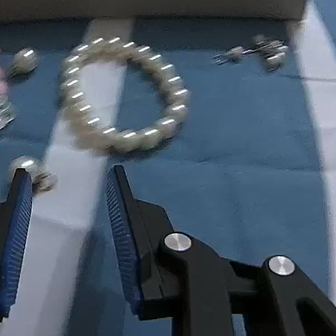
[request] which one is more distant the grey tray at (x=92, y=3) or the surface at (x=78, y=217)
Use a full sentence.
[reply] Of the grey tray at (x=92, y=3) and the surface at (x=78, y=217), the more remote from the camera is the grey tray at (x=92, y=3).
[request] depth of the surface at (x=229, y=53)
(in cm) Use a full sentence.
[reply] From where the picture was taken, the surface at (x=229, y=53) is about 18.9 cm away.
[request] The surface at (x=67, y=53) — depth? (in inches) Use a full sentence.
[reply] The camera is separated from the surface at (x=67, y=53) by 7.4 in.
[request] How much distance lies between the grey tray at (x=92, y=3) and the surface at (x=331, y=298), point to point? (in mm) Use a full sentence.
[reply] The distance separating the grey tray at (x=92, y=3) and the surface at (x=331, y=298) is roughly 203 mm.
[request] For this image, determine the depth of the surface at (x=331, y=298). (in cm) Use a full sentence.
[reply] The surface at (x=331, y=298) has a depth from the camera of 12.3 cm.
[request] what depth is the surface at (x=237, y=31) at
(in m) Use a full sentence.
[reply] From the viewpoint of this photo, the surface at (x=237, y=31) is 0.199 m away.
